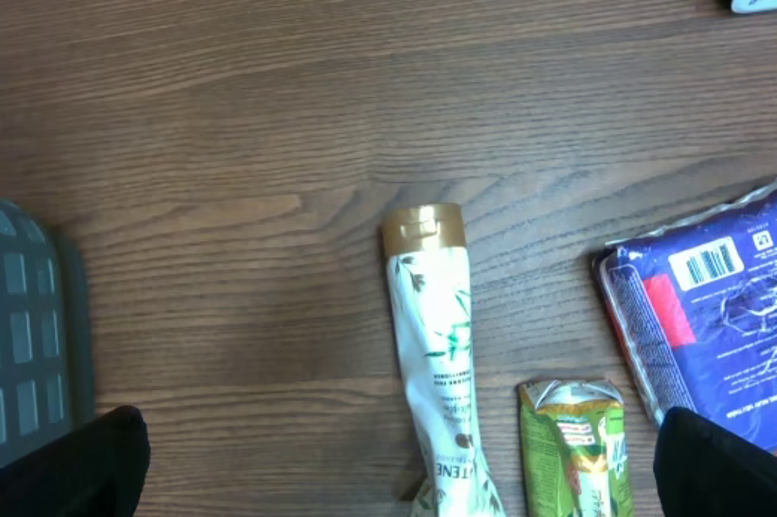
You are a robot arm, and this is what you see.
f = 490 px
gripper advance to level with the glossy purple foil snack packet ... 143 millimetres
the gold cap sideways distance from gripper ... Right by 19 millimetres
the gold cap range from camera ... 267 millimetres
